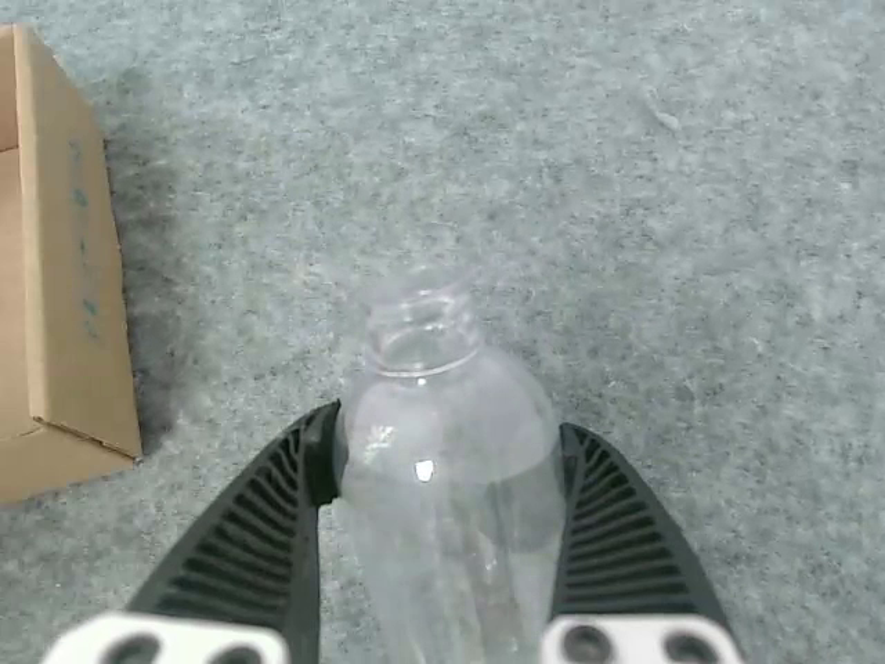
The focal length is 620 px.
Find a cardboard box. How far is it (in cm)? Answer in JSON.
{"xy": [69, 422], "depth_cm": 17.1}
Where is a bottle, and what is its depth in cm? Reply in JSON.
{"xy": [450, 462], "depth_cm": 12.5}
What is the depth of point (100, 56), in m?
0.277
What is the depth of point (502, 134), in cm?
24.9
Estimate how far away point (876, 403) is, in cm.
20.4
